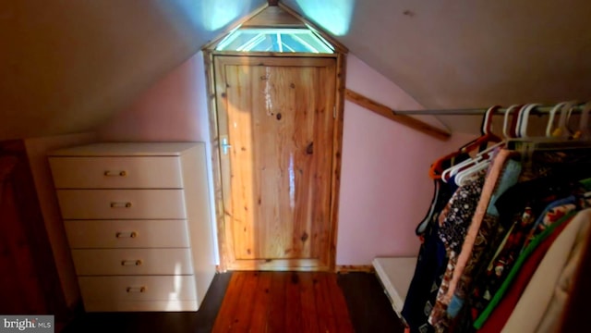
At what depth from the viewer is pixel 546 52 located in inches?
28.8

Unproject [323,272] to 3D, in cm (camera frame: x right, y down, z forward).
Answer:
(23, 87, 203)

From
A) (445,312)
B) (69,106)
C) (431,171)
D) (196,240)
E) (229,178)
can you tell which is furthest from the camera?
(229,178)

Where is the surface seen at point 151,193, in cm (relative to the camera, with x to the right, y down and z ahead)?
(-83, 16, 142)

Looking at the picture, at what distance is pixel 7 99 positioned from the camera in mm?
949

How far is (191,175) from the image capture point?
1565mm

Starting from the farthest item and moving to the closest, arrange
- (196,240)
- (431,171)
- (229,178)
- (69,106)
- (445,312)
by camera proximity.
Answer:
(229,178), (196,240), (69,106), (431,171), (445,312)

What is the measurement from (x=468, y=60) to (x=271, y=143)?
1252 millimetres

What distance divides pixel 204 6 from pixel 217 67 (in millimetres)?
527

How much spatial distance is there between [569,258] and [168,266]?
174 cm

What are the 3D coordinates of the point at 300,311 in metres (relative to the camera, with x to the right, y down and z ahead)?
(0.03, 0.96, 1.63)

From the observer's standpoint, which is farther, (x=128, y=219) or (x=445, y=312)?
(x=128, y=219)

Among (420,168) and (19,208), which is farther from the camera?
(420,168)

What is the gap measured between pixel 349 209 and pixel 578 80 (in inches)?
54.7

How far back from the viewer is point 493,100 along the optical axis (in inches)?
43.4

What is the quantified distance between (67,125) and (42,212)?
52cm

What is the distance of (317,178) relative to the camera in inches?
74.9

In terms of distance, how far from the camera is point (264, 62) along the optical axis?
1.71 m

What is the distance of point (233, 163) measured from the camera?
187 cm

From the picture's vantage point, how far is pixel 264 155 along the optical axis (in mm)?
1859

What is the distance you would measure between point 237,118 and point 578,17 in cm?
163

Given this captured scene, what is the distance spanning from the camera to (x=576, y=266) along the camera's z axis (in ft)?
1.35

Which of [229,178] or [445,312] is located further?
[229,178]
